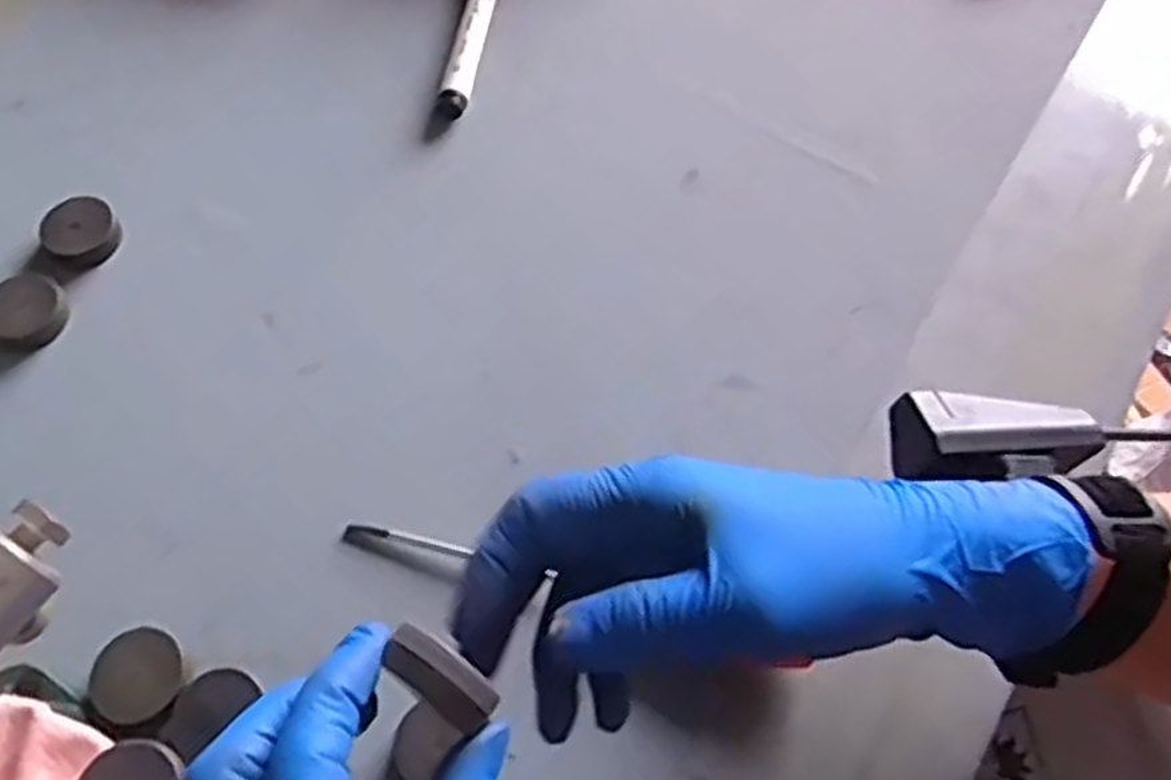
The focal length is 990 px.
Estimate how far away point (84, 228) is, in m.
0.460
